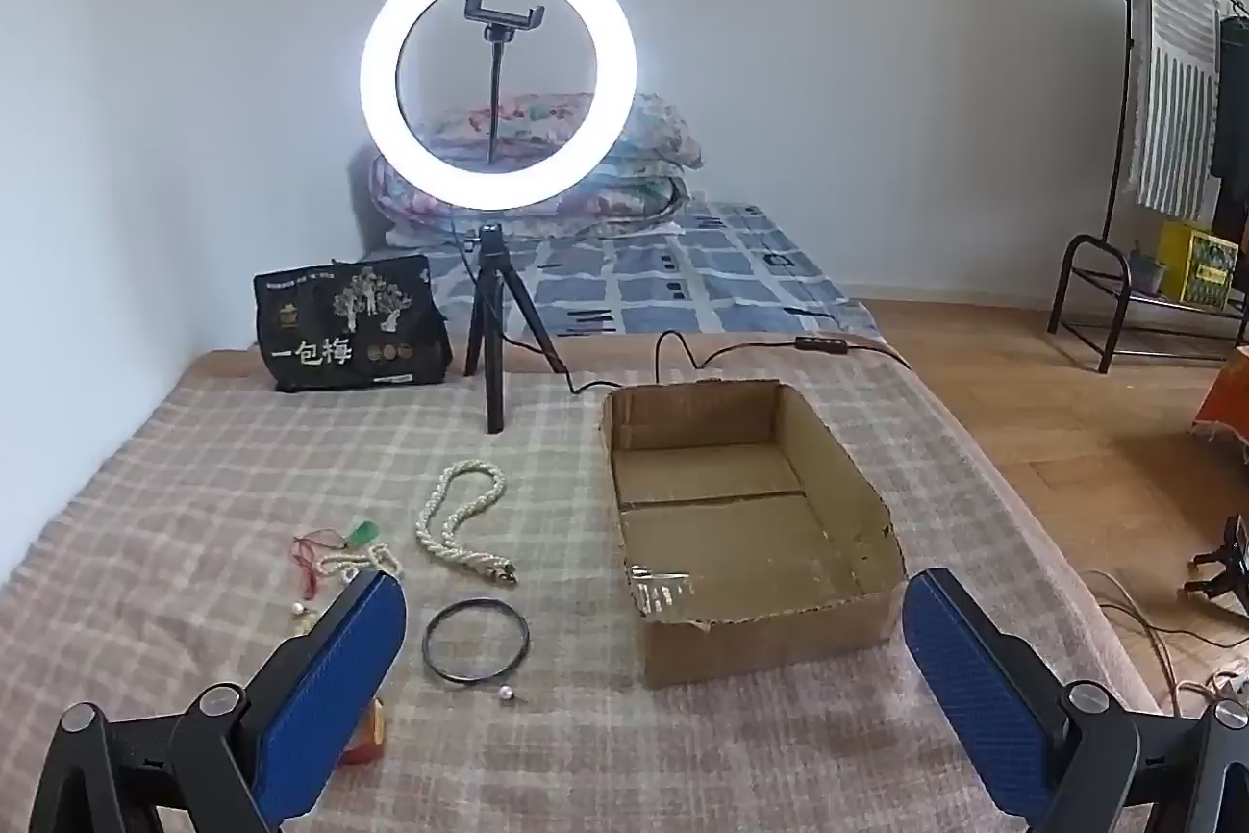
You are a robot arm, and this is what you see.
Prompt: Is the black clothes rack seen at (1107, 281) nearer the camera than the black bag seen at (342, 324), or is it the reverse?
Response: the black bag

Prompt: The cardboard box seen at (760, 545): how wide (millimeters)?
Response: approx. 186 mm

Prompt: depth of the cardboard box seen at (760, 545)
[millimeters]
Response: approx. 420 mm

